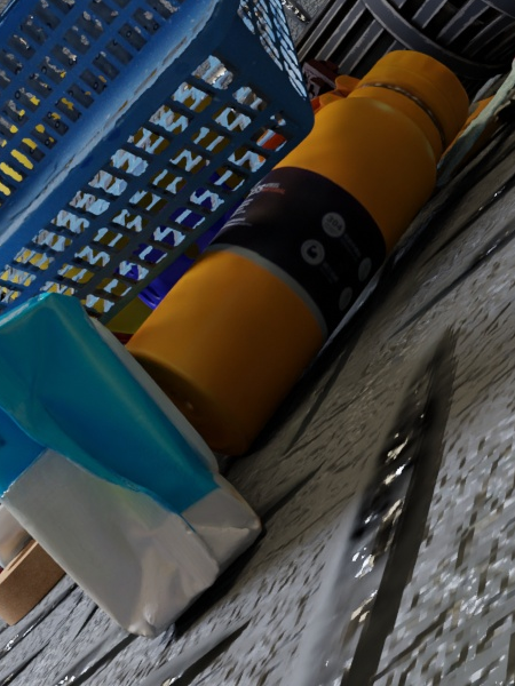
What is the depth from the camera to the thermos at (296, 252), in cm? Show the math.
Edge pixels: (455, 74), (176, 408)
True size across the line of sight ≈ 22.2 cm
Size in the image = √((455 − 176)² + (408 − 74)²) = 435 px
Focal length ≈ 1050 px
Distance from the camera = focal length × true size ÷ size in the image = 1050 × 22.2 ÷ 435 = 53.6 cm
